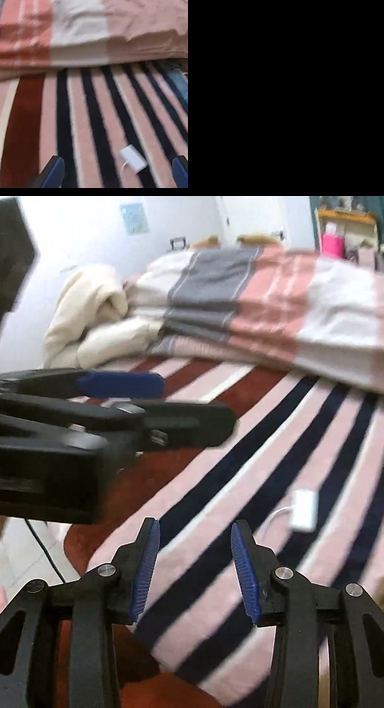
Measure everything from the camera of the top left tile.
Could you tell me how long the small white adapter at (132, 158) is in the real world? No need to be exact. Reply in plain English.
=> The longest visible dimension of the small white adapter at (132, 158) is 56 millimetres.
